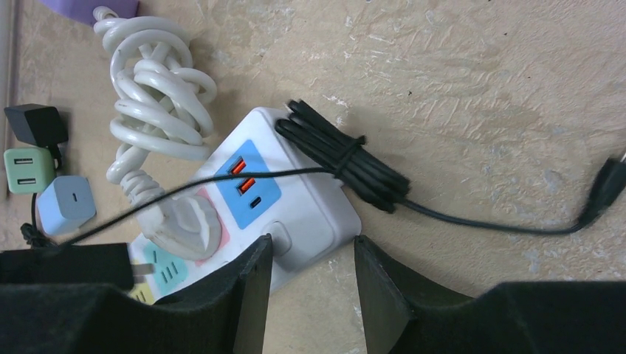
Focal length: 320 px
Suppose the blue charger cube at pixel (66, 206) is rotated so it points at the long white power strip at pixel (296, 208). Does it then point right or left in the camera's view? right
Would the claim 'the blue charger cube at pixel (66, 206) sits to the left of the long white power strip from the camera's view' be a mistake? no
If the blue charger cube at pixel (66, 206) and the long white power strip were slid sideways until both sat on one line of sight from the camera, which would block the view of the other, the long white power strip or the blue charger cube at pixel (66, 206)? the long white power strip
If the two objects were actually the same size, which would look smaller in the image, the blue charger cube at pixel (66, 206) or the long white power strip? the blue charger cube
